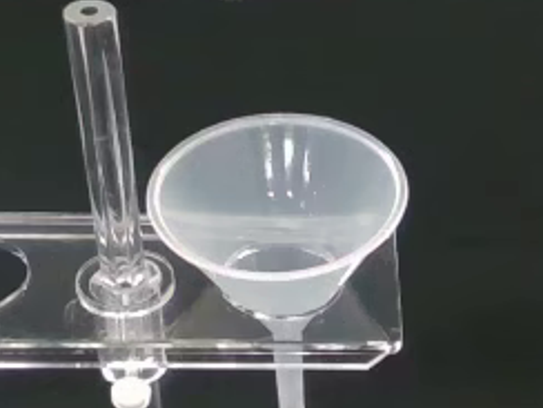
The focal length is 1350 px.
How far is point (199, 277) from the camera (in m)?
0.483
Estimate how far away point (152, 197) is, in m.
0.456
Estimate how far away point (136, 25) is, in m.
0.972
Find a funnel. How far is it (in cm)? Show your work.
Position in the image: (279, 210)
Endpoints: (150, 184), (346, 285)
Size in the image = √((346 − 150)² + (285 − 184)²) = 220 px
True size ≈ 7.6 cm
Distance from the camera = focal length × true size ÷ size in the image = 1350 × 7.6 ÷ 220 = 46.6 cm
